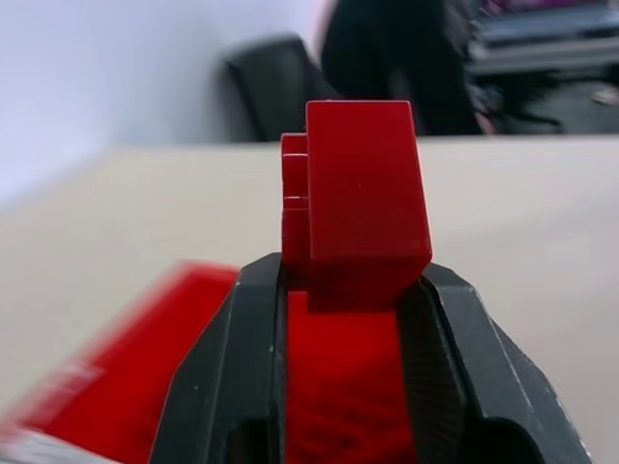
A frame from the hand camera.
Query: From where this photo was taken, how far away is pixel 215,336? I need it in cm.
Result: Close to 6.9 centimetres.
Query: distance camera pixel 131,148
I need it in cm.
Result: The camera is 77.4 centimetres from pixel 131,148.
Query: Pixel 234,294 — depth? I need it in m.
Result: The depth is 0.077 metres.
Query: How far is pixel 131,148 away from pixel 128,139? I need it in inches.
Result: It comes to 0.6 inches.
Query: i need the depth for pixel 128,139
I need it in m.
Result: About 0.768 metres from the camera.
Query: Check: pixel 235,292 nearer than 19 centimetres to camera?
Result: Yes
